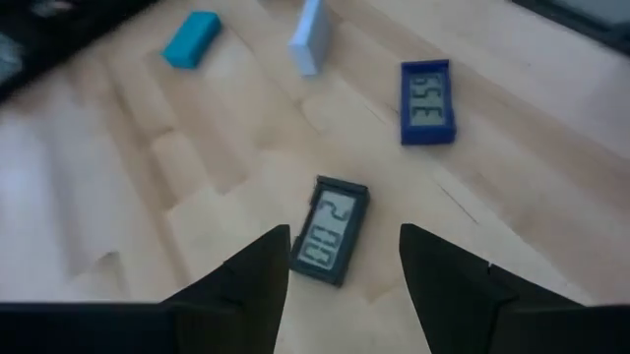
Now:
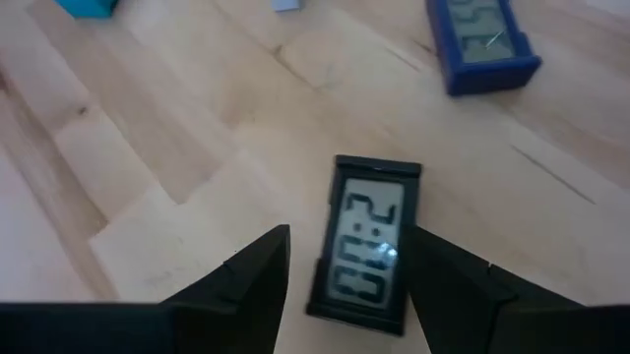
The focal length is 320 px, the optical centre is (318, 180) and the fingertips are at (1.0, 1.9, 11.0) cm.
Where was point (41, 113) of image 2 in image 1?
[144, 129]
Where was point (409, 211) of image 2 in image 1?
[355, 215]
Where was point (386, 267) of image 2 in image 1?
[335, 246]
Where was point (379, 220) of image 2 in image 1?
[337, 218]
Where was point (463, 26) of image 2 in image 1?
[416, 99]
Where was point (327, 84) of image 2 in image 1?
[325, 129]
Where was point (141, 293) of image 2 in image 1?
[193, 251]
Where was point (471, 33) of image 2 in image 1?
[420, 105]
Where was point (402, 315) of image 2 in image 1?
[342, 276]
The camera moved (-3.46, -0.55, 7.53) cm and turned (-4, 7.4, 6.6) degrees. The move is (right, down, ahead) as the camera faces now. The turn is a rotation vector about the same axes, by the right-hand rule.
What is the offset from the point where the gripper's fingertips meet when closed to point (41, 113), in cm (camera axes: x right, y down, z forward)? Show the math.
In image 1: (144, 129)
Lens distortion: small
With the camera's turn undone = (144, 129) rotated by (4, -7.4, -6.6) degrees = (77, 125)
Disparity in x = 77 − 41 = 36 px
Pixels from centre = 77 − 318 = -241 px
Depth = (focal length × move right − pixels from centre × move ahead) ÷ disparity = (320 × (-3.46) − (-241) × 7.53) ÷ 36 = (-1107.2 − (-1814.73)) ÷ 36 = 707.53 ÷ 36 = 19.7 cm
Right of the camera ≈ -17.3 cm
Down from the camera ≈ -4.2 cm
Offset = (right, down, depth) − fingertips = (-17.3, -4.2, 19.7) − (1.0, 1.9, 11.0) = (-18.3, -6.1, 8.7) cm
Between the fingers? no
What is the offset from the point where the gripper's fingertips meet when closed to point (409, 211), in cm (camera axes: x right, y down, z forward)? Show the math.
In image 1: (355, 215)
Lens distortion: small
With the camera's turn undone = (355, 215) rotated by (4, -7.4, -6.6) degrees = (316, 190)
Disparity in x = 316 − 409 = -93 px
Pixels from centre = 316 − 318 = -2 px
Depth = (focal length × move right − pixels from centre × move ahead) ÷ disparity = (320 × (-3.46) − (-2) × 7.53) ÷ (-93) = (-1107.2 − (-15.06)) ÷ (-93) = -1092.14 ÷ (-93) = 11.7 cm
Right of the camera = (x − centre x) × depth ÷ focal length = (409 − 318) × 11.7 ÷ 320 = 3.3 cm
Down from the camera = (y − centre y) × depth ÷ focal length = (211 − 180) × 11.7 ÷ 320 = 1.1 cm
Offset = (right, down, depth) − fingertips = (3.3, 1.1, 11.7) − (1.0, 1.9, 11.0) = (2.3, -0.8, 0.7) cm
Between the fingers? maybe
